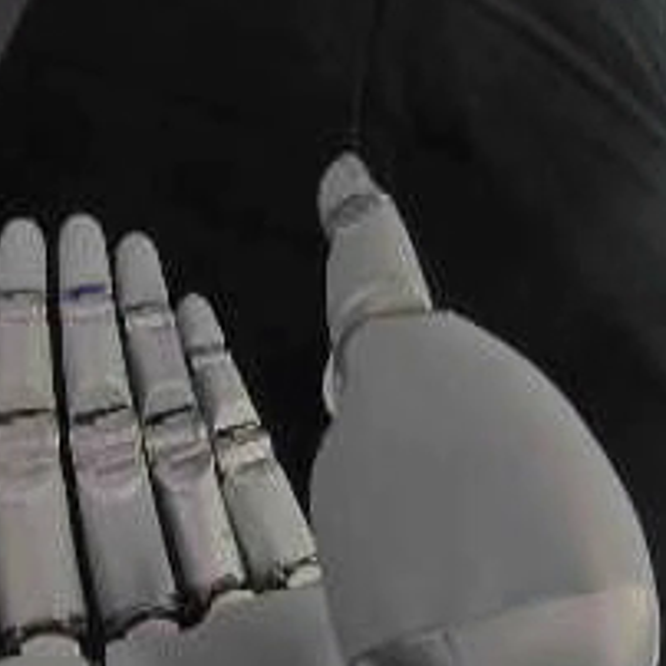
400 millimeters: is the point at (529, 77) farther than that from the camera?
yes
If I'm looking through this camera, how far away is the point at (328, 54)?
673 millimeters
Farther one, the point at (578, 74) or the point at (374, 11)?
the point at (578, 74)
Work out which of the point at (621, 311) and the point at (370, 140) is closer to the camera.
the point at (370, 140)
Is the point at (529, 242) less than 500 millimeters away from where the picture was taken?
no
